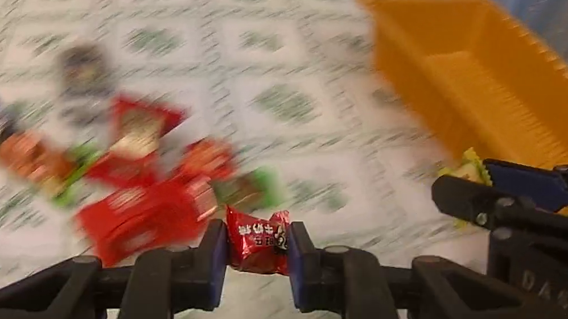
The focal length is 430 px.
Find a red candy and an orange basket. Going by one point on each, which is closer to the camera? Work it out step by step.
Red candy: at (258, 238), depth ~ 14.2 cm
Orange basket: at (499, 86), depth ~ 41.6 cm
Comparison: 14.2 < 41.6
Closer to the camera: red candy
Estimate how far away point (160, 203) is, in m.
0.22
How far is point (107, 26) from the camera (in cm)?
36.9
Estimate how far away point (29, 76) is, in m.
0.31
